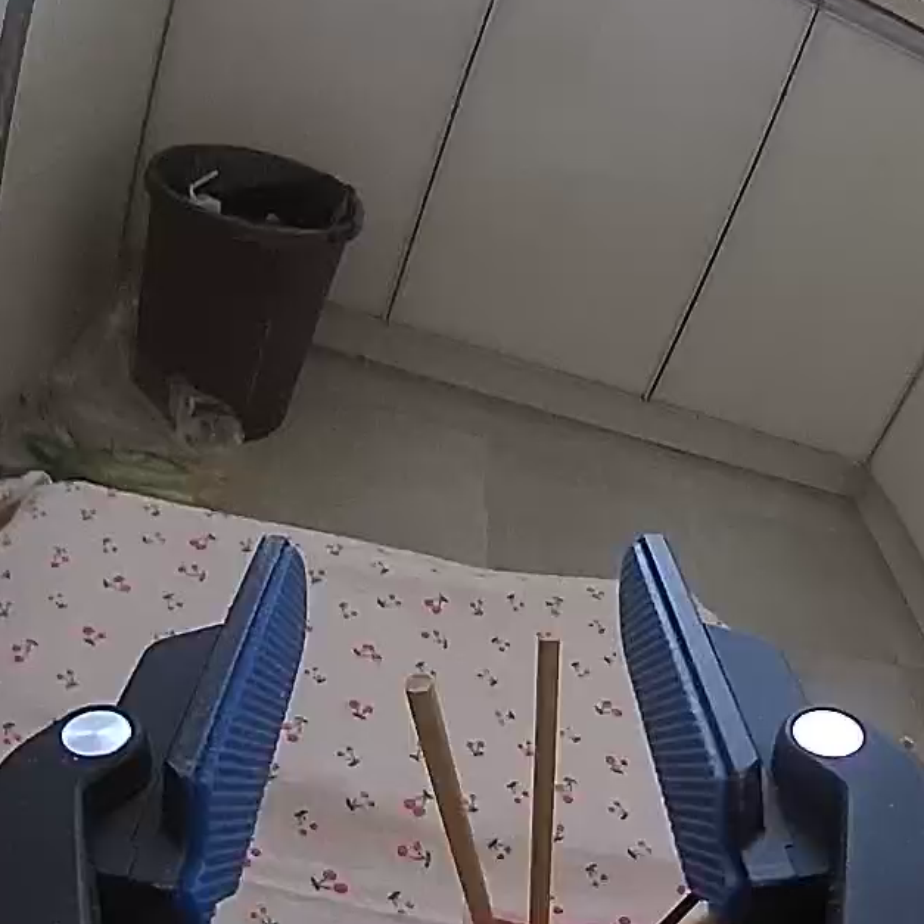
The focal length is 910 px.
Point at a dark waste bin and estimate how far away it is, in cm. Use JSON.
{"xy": [251, 232], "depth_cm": 91.5}
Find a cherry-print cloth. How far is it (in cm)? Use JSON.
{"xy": [6, 603], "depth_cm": 44.7}
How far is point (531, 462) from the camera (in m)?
1.26
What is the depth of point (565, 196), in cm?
119.4
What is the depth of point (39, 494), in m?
0.54
